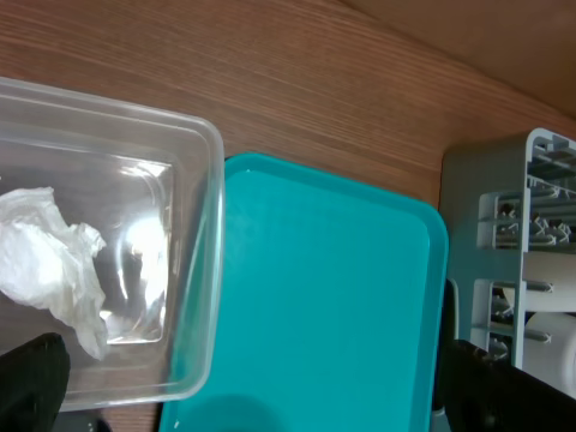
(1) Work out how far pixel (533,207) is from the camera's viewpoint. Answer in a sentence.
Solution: The depth at pixel (533,207) is 53.4 cm.
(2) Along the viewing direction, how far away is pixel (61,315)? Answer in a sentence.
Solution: Along the camera's viewing axis, pixel (61,315) is 27.0 cm out.
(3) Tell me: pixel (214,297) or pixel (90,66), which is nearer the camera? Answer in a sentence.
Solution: Comparing pixel (214,297) and pixel (90,66), the smaller distance from the camera belongs to pixel (214,297).
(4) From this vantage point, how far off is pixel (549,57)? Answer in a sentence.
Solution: Pixel (549,57) has a depth from the camera of 51.0 cm.
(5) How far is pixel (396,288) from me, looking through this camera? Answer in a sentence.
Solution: As far as I can tell, pixel (396,288) is 45.9 cm from the camera.
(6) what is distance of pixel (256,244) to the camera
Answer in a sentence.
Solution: From the lens, pixel (256,244) is about 38.3 cm away.
